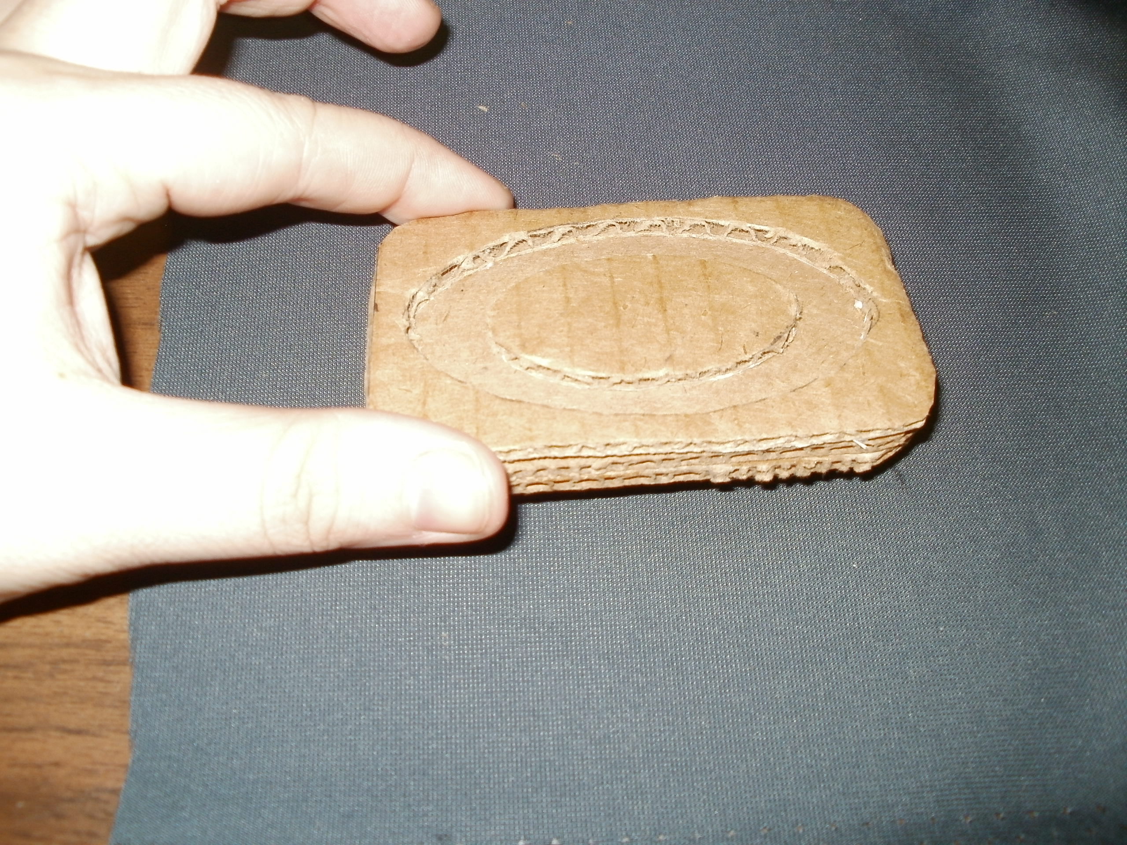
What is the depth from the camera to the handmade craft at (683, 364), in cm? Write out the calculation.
Opposite edges: (365, 385), (930, 353)
Real size parallel to the image plane ≈ 9.5 cm
Apparent size = √((930 − 365)² + (385 − 353)²) = 566 px
Focal length ≈ 1170 px
Distance from the camera = focal length × real size / apparent size = 1170 × 9.5 / 566 = 19.6 cm
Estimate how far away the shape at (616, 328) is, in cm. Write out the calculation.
Opposite edges: (365, 375), (927, 346)
Real size parallel to the image plane ≈ 9.5 cm
Apparent size = √((927 − 365)² + (375 − 346)²) = 563 px
Distance from the camera = focal length × real size / apparent size = 1170 × 9.5 / 563 = 19.7 cm
